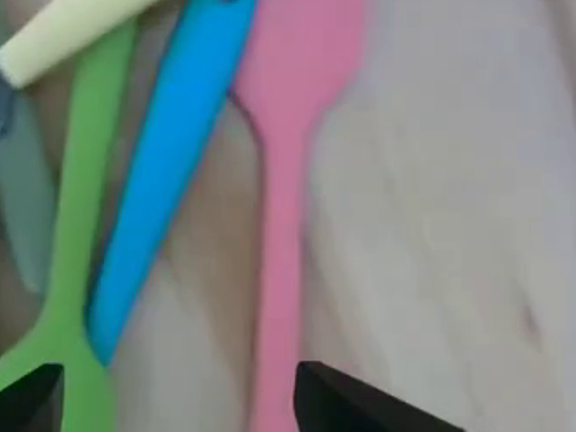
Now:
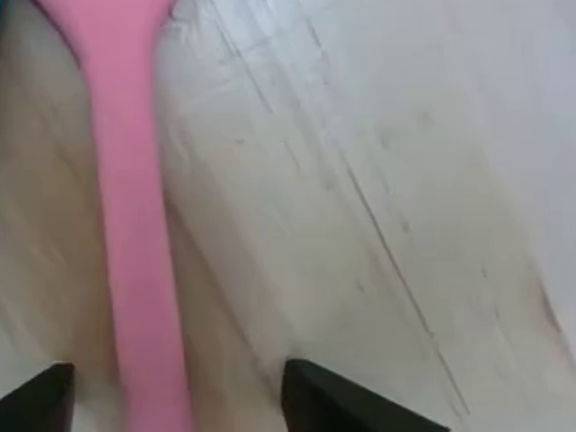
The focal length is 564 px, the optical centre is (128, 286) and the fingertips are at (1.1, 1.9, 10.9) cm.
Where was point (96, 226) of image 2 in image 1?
[254, 250]
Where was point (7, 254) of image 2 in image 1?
[192, 256]
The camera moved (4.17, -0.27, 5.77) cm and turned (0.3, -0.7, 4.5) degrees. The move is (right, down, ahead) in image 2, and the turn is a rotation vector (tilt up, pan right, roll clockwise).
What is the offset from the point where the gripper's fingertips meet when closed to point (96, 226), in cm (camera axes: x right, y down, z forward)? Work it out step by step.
Same point in image 1: (254, 250)
Lens distortion: small
With the camera's turn undone = (254, 250) rotated by (-0.3, 0.7, -4.5) degrees = (258, 243)
Shift in x = 258 - 96 = 162 px
Pixels from centre = 258 - 128 = 130 px
Depth = (focal length × move right - pixels from centre × move ahead) / shift = (564 × 4.17 - 130 × 5.77) / 162 = (2351.88 - 750.1) / 162 = 1601.78 / 162 = 9.9 cm
Right of the camera = (x - centre x) × depth / focal length = (96 - 128) × 9.9 / 564 = -0.6 cm
Down from the camera = (y - centre y) × depth / focal length = (226 - 286) × 9.9 / 564 = -1.1 cm
Offset = (right, down, depth) - fingertips = (-0.6, -1.1, 9.9) - (1.1, 1.9, 10.9) = (-1.7, -3.0, -1.0) cm
Between the fingers? no
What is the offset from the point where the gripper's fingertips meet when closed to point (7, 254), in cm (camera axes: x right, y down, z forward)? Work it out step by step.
Same point in image 1: (192, 256)
Lens distortion: small
With the camera's turn undone = (192, 256) rotated by (-0.3, 0.7, -4.5) degrees = (197, 254)
Shift in x = 197 - 7 = 190 px
Pixels from centre = 197 - 128 = 69 px
Depth = (focal length × move right - pixels from centre × move ahead) / shift = (564 × 4.17 - 69 × 5.77) / 190 = (2351.88 - 398.13) / 190 = 1953.75 / 190 = 10.3 cm
Right of the camera = (x - centre x) × depth / focal length = (7 - 128) × 10.3 / 564 = -2.2 cm
Down from the camera = (y - centre y) × depth / focal length = (254 - 286) × 10.3 / 564 = -0.6 cm
Offset = (right, down, depth) - fingertips = (-2.2, -0.6, 10.3) - (1.1, 1.9, 10.9) = (-3.3, -2.5, -0.6) cm
Between the fingers? no
